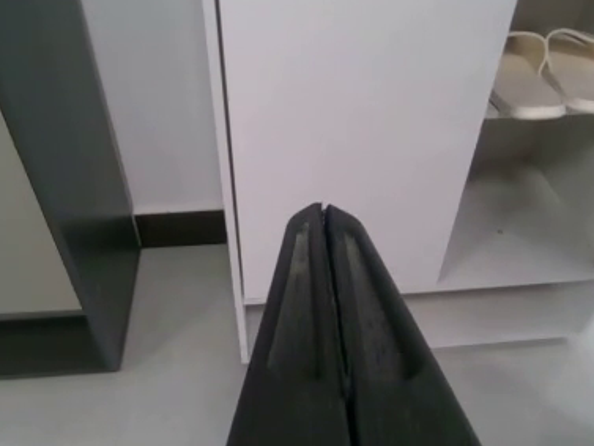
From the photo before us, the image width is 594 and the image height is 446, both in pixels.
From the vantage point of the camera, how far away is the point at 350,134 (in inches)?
19.57

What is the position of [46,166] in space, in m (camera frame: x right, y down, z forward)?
(-0.252, -0.057, 0.511)

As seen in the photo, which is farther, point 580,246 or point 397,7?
point 580,246

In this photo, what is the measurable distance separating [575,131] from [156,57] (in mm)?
585

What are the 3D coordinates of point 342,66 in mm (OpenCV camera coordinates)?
(39, -135, 452)

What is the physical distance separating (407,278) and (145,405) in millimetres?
382

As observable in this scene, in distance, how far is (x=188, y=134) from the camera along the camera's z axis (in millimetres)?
770

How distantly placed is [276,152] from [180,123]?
308 millimetres

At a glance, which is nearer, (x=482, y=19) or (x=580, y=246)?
(x=482, y=19)

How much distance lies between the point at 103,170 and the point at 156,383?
0.302m

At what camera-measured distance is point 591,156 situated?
0.694 meters

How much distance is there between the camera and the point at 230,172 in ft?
1.677

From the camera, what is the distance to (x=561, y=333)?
0.738 metres

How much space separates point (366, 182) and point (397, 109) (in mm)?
84

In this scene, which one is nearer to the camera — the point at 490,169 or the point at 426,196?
the point at 426,196

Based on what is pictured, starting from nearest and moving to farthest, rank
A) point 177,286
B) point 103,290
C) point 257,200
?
point 257,200
point 103,290
point 177,286

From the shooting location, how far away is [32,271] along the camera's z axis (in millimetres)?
567

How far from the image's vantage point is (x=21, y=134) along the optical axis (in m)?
0.463

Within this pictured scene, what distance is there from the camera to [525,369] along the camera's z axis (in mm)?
728

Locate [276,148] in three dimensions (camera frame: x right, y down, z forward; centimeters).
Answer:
(-2.0, -7.1, 49.8)

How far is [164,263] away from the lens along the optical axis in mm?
858

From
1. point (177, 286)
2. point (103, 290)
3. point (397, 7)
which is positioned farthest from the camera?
point (177, 286)

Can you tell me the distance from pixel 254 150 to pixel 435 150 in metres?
0.181
